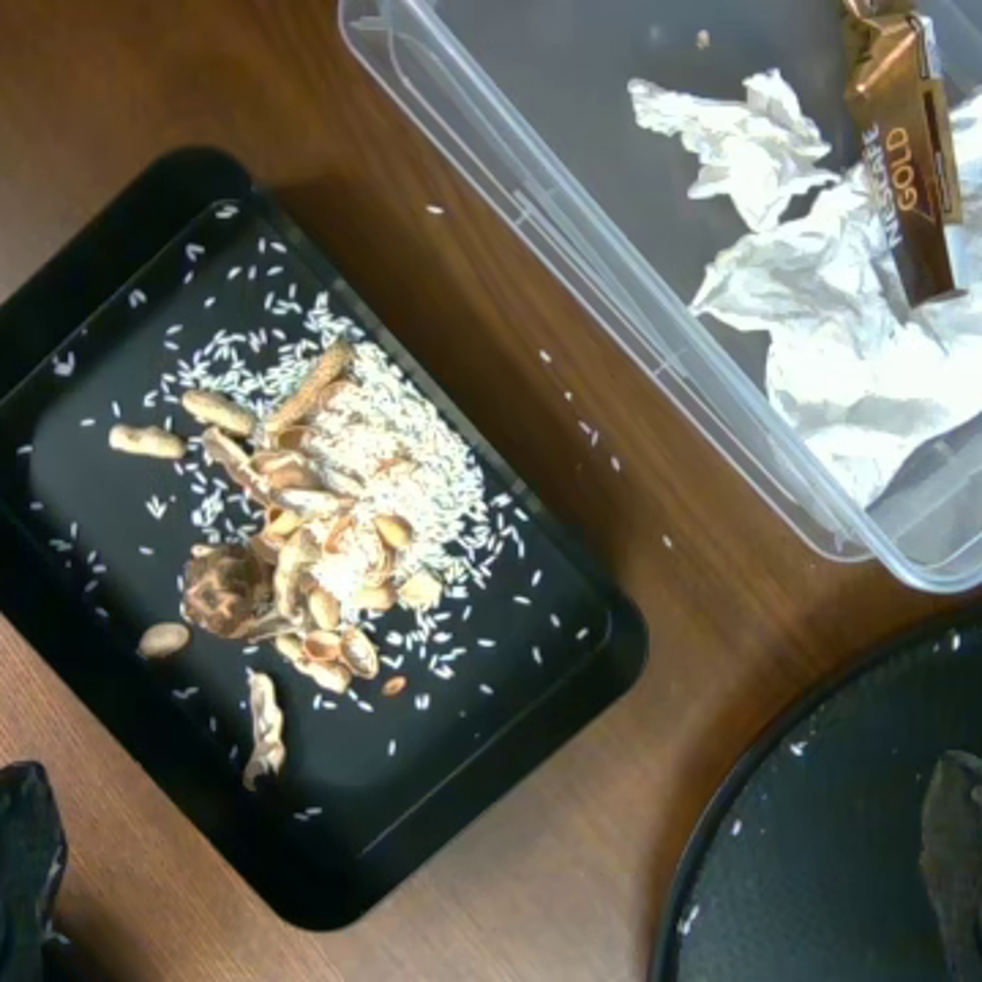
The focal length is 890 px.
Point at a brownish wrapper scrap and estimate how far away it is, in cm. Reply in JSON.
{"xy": [898, 107], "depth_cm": 33.2}
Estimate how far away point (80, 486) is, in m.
0.371
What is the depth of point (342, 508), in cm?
36.4
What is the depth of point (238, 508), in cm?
36.6
